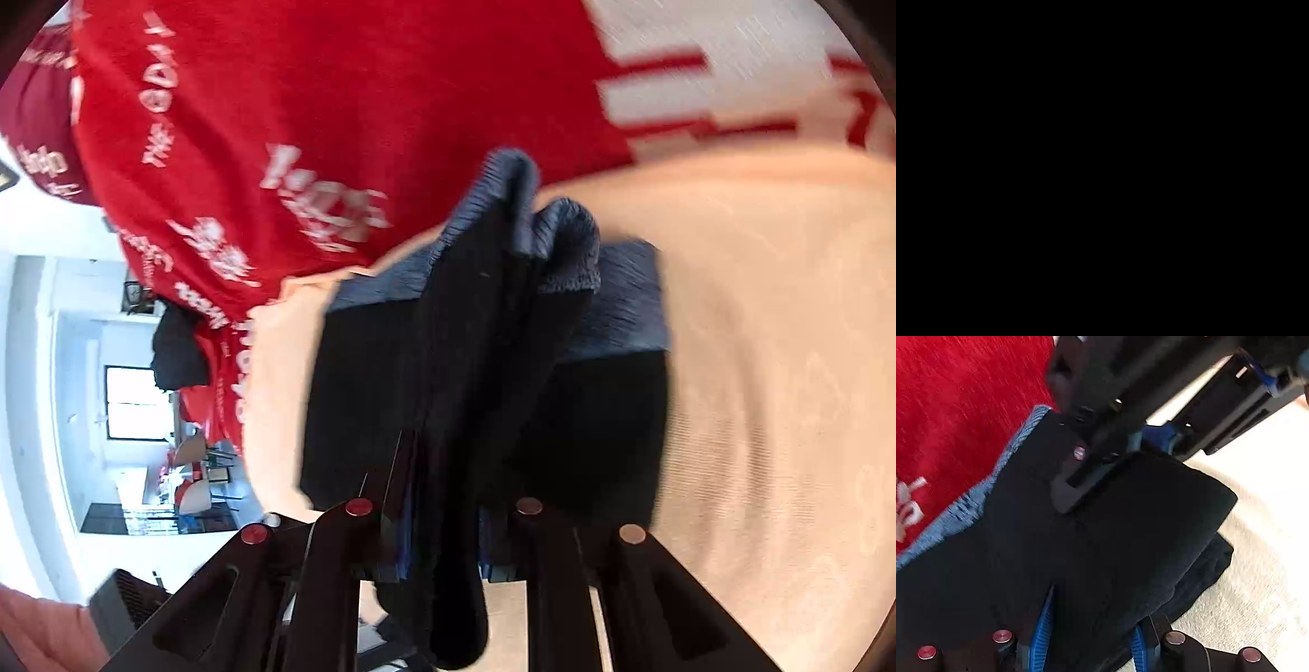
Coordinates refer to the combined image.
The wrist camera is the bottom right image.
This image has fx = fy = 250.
The depth at the surface at 1142,595 is 3.5 in.
The 3D distance between the folded dark pants seen at 1110,538 and the surface at 1142,595 comes to 1.1 in.
The z-distance from the camera to the cream table seen at 1275,530 is 7.2 in.
Checking the folded dark pants seen at 1110,538 against the surface at 896,398, the farther from the camera turns out to be the surface at 896,398.
Checking the surface at 1136,553 against the surface at 912,419, the one with less depth is the surface at 1136,553.
